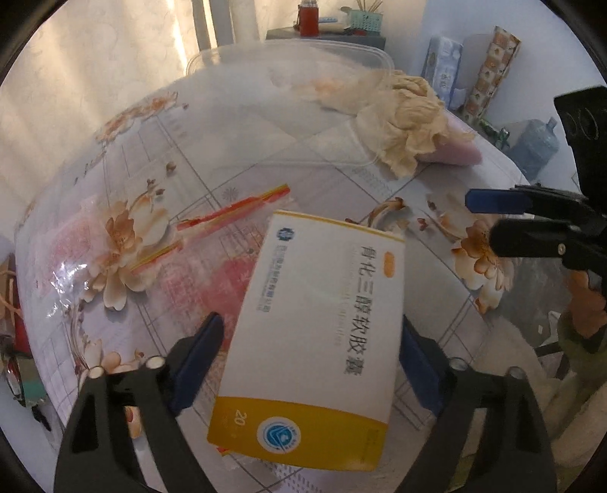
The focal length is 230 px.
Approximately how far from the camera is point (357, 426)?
6.3 centimetres

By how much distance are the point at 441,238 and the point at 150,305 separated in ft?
0.71

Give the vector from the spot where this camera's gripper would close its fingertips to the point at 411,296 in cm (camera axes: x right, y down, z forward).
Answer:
(6.9, -0.8, 0.7)

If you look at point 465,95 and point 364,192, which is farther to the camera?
point 465,95

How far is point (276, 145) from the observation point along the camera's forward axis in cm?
19.9

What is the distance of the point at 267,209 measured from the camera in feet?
0.55

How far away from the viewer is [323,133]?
0.679 ft

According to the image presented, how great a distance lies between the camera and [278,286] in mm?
89

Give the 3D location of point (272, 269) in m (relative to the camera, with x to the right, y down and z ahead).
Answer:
(-0.013, 0.006, 0.093)

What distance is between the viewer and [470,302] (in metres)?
0.13

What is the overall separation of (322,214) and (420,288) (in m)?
0.09

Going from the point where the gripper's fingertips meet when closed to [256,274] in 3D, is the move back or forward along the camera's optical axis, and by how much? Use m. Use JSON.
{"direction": "back", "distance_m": 0.039}

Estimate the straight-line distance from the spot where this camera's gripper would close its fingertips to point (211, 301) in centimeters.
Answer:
5.9

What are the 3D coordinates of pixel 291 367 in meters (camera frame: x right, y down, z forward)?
(-0.005, 0.039, 0.074)

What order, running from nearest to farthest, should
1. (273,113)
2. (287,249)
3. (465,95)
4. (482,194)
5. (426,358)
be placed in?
(426,358), (287,249), (482,194), (273,113), (465,95)

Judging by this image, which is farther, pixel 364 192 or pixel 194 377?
pixel 364 192

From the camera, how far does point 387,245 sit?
0.10m

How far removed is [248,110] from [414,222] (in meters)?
0.22

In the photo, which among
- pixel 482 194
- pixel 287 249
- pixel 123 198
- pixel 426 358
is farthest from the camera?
pixel 123 198

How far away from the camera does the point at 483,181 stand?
0.18 metres

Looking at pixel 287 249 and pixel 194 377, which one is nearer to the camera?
pixel 194 377

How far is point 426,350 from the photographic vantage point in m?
0.07

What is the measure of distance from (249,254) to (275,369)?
0.09 m

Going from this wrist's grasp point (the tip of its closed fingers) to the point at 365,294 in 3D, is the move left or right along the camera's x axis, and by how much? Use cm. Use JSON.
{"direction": "right", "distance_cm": 2.4}

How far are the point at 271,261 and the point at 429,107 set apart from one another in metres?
0.18

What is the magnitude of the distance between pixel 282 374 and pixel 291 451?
0.03 m

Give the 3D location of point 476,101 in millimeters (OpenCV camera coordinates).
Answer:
(1088, -973, 923)
